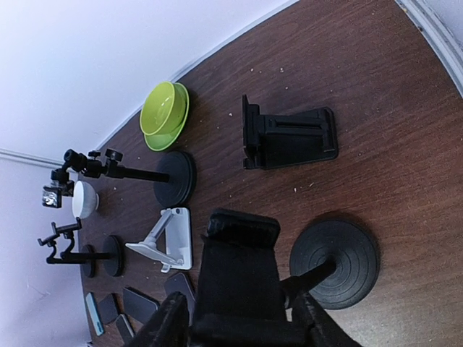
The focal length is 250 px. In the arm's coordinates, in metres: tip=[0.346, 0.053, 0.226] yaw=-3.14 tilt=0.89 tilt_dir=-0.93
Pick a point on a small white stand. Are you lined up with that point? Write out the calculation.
Small white stand: at (174, 220)
Where the gripper would land if it went straight down: (239, 303)
Gap right in the picture: about -0.294 m
Gap up in the picture: about 0.056 m
Picture right, in the arm's axes = (cos(yaw), sin(yaw)) = (cos(-3.14), sin(-3.14)) = (-1.000, -0.002)
Picture up, in the arm's axes = (-sin(yaw), cos(yaw)) = (0.002, -1.000)
Move = gap right * picture right + gap up * picture up = -0.294 * (-1.000, -0.002) + 0.056 * (0.002, -1.000) = (0.294, -0.055) m
New position = tip + move = (0.346, 0.053) + (0.294, -0.055) = (0.640, -0.002) m
Length of the move = sqrt(0.294^2 + (-0.055)^2) = 0.299 m
Lined up (within 0.02 m)? 0.299 >= 0.02, so no
